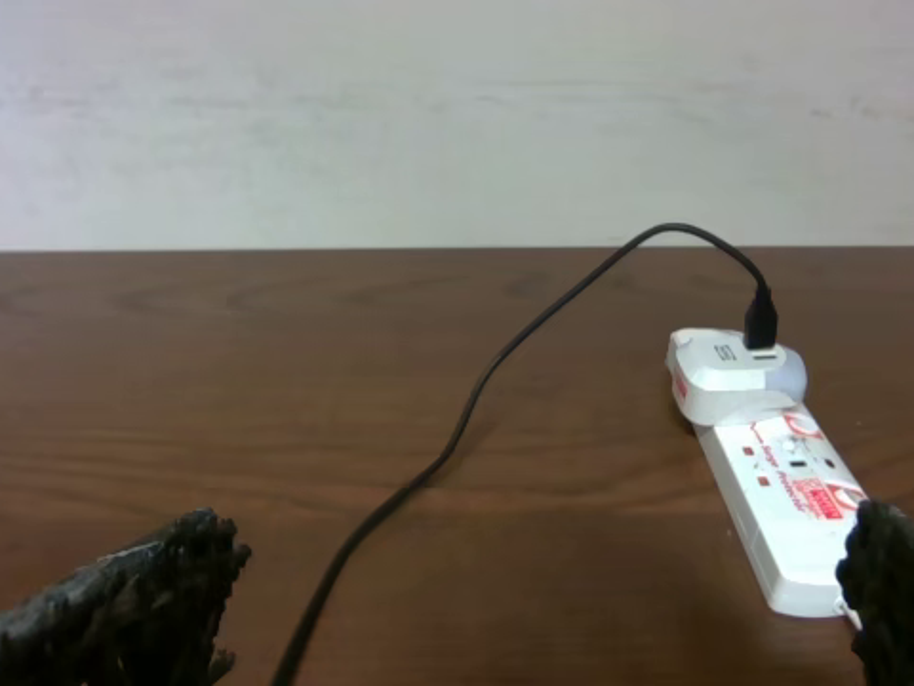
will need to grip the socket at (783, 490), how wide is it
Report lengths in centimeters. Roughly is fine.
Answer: Just about 6 centimeters.
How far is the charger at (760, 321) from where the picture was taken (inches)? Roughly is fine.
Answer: Depth: 14 inches.
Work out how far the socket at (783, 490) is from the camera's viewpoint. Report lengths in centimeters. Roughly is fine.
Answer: That's 30 centimeters.
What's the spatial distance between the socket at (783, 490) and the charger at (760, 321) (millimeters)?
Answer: I get 95 millimeters.
